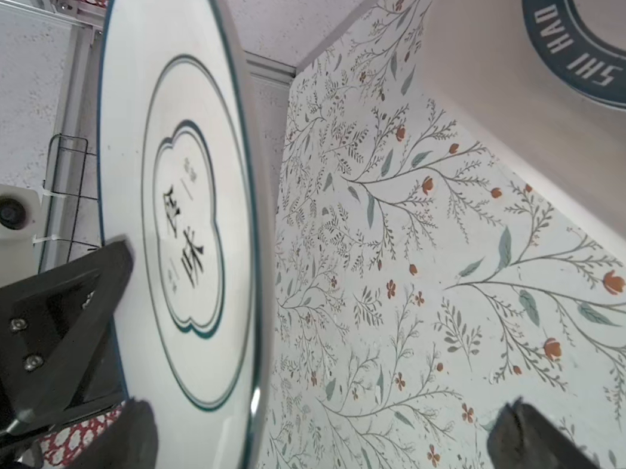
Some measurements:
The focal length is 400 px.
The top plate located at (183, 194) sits 15.4 cm from the camera.
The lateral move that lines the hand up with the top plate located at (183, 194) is 5.8 cm left.
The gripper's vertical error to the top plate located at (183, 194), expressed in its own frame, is 2.1 cm up.
